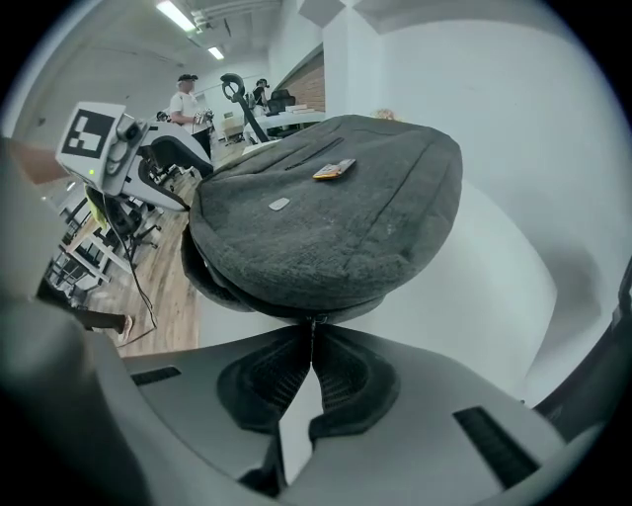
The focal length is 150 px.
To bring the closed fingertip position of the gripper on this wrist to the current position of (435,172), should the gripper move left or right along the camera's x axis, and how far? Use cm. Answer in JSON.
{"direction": "right", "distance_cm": 14.9}

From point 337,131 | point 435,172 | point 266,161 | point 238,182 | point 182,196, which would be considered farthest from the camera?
point 182,196

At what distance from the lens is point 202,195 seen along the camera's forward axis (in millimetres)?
169

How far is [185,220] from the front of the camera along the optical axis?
1.446 meters

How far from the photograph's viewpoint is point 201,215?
14.9cm

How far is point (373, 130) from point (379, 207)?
24.2 centimetres

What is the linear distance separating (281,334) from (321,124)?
0.420 meters

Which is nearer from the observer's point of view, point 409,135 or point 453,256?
point 453,256

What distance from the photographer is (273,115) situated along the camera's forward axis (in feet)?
4.430

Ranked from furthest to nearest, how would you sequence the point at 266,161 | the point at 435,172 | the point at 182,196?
the point at 182,196, the point at 266,161, the point at 435,172

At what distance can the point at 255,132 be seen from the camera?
766 mm

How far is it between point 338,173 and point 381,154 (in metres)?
0.076

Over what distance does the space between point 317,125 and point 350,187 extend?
27.1 centimetres

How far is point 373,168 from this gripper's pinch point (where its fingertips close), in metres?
0.187

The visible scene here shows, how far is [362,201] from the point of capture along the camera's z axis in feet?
0.466

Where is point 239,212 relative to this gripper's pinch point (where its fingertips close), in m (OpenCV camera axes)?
(-0.080, -0.096, 0.049)

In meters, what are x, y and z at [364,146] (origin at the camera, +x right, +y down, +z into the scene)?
(0.084, -0.180, 0.220)

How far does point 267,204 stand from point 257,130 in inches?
38.06

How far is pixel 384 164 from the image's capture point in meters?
0.166

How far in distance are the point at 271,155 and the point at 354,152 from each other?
14.8 cm

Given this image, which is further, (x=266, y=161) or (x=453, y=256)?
(x=266, y=161)

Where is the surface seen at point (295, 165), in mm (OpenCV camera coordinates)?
(-34, -141, 226)

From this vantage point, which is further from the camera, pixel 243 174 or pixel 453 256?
pixel 243 174

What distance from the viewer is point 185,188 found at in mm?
2031

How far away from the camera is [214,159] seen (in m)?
2.755

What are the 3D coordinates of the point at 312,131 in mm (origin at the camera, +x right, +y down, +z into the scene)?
(-8, -269, 284)
